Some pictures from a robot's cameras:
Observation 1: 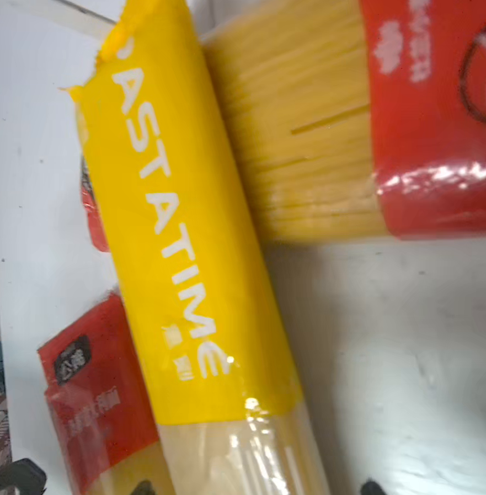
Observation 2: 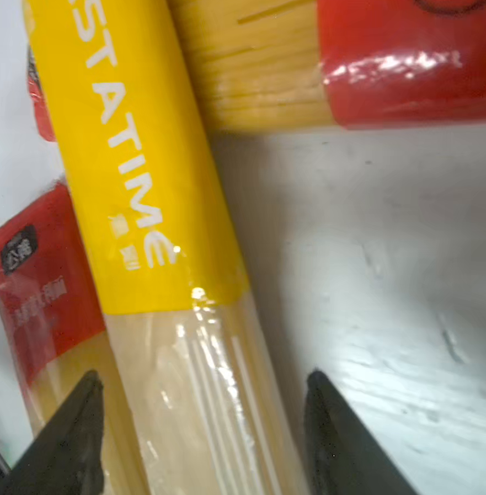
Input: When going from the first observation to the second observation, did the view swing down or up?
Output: down
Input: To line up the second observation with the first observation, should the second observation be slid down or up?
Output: down
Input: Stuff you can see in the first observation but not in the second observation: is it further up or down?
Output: up
